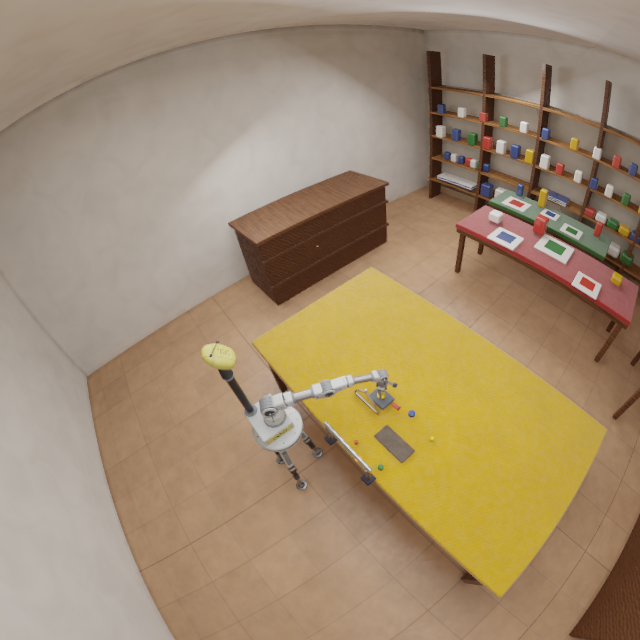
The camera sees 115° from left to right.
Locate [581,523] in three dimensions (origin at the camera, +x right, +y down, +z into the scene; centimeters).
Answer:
(222.9, 173.4, 164.5)

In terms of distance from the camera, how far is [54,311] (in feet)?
9.68

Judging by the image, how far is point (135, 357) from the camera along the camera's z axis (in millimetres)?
3770

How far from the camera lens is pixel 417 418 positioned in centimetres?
194.7

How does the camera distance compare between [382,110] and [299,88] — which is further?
[382,110]

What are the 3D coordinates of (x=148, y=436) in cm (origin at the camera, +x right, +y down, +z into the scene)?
(-184.6, 125.4, 291.9)

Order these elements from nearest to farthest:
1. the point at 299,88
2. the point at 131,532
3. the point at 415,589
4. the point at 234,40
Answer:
the point at 415,589 → the point at 131,532 → the point at 234,40 → the point at 299,88

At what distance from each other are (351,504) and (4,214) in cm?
445.1

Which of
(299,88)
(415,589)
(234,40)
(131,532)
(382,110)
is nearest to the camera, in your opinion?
(415,589)

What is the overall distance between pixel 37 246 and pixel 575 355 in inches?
243.75

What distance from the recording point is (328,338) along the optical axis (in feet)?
8.34

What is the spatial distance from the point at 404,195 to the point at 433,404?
16.305 feet

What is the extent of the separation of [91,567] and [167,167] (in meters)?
3.96

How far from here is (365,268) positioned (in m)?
4.33

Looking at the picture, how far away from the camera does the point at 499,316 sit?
3.38 meters

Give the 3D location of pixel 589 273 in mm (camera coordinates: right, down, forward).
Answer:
(2985, -515, 2603)

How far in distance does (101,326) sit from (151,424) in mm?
1547

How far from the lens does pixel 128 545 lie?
81.51 inches

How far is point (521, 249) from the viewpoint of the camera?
3014mm

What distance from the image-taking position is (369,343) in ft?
8.02

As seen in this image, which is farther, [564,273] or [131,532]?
[564,273]

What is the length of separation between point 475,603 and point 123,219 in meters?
4.99

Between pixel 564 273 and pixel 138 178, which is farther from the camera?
pixel 138 178
